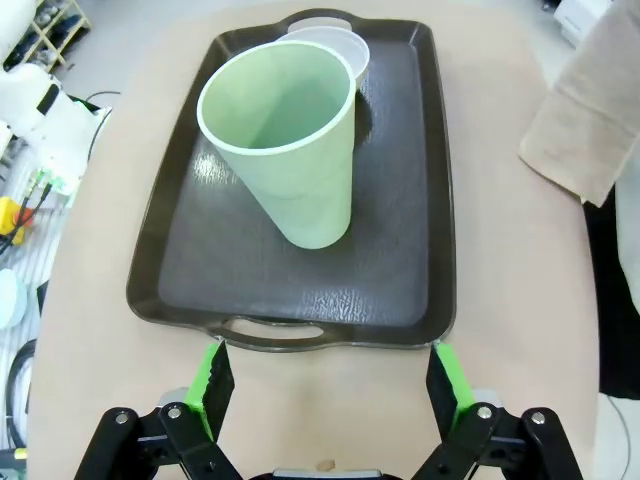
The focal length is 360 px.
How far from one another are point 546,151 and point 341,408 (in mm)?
303

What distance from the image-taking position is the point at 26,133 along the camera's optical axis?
1.412ft

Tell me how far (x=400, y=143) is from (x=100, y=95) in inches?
86.45

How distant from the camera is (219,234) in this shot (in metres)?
0.332

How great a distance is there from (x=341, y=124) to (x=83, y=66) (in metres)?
2.818

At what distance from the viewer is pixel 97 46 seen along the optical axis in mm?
2050

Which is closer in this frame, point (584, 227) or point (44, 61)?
point (584, 227)

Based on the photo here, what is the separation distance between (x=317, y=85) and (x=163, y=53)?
0.410m

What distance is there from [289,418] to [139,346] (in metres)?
0.159

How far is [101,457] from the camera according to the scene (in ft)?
0.216

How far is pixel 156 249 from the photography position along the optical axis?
0.330 m

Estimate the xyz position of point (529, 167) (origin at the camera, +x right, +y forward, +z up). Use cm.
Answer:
(20.5, 31.9, 8.2)

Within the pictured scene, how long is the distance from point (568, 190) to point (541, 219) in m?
0.053

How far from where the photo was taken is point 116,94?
1.739m

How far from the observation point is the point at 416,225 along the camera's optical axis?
0.307 metres

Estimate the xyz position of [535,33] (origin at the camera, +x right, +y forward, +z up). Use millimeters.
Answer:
(1219, 1585, 1247)

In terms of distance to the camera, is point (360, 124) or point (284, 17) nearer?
point (360, 124)

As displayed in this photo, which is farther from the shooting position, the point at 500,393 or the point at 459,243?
the point at 459,243

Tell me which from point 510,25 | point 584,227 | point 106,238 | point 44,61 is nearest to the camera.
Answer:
point 584,227

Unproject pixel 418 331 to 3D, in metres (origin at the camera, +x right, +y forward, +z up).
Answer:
(0.072, 0.270, -0.064)

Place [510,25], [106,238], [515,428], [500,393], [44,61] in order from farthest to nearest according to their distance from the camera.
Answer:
[44,61] → [510,25] → [106,238] → [500,393] → [515,428]

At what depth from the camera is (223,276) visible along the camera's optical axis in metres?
0.317

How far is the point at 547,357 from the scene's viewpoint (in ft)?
0.834
